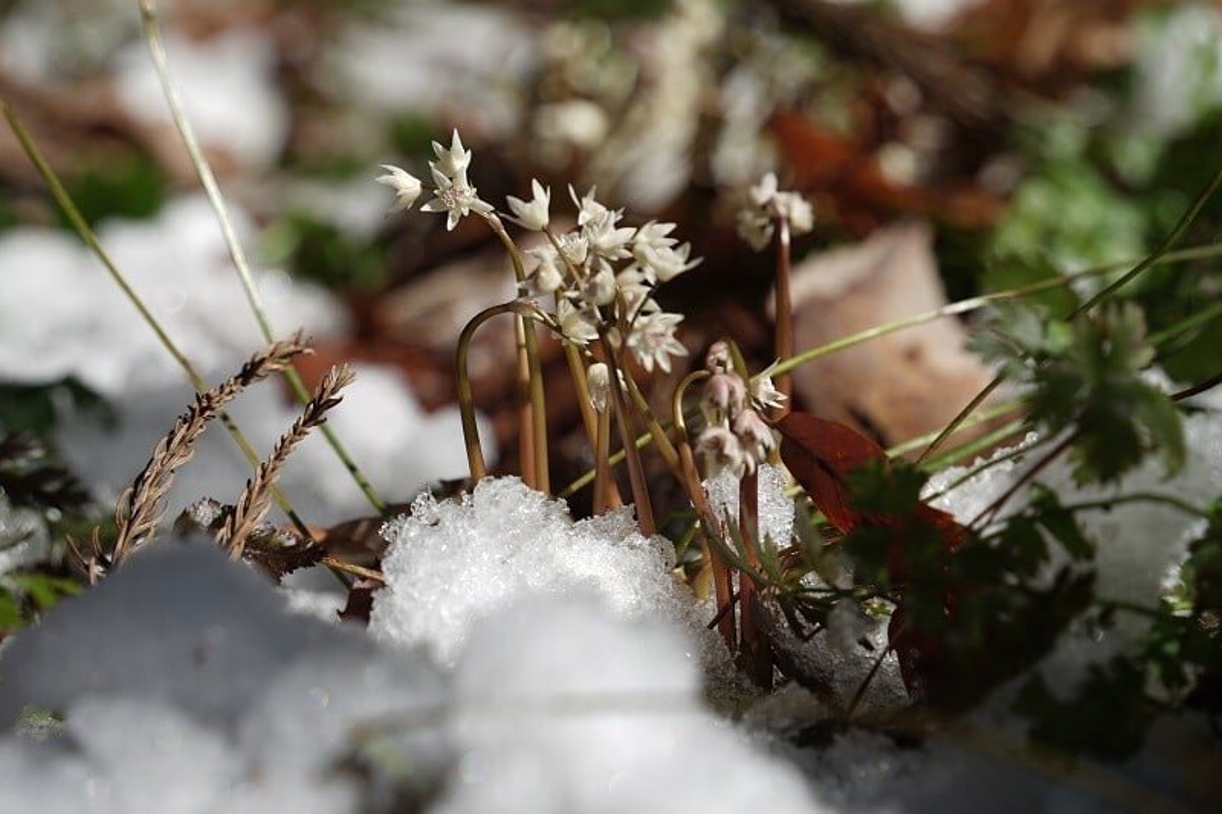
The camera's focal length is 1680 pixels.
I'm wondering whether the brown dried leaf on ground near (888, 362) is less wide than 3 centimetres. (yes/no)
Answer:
no
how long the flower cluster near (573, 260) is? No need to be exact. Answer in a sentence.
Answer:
Lengthwise, the flower cluster near (573, 260) comes in at around 5 centimetres.
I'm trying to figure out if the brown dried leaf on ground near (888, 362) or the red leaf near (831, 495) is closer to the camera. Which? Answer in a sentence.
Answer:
In the depth comparison of the brown dried leaf on ground near (888, 362) and the red leaf near (831, 495), the closer one is the red leaf.
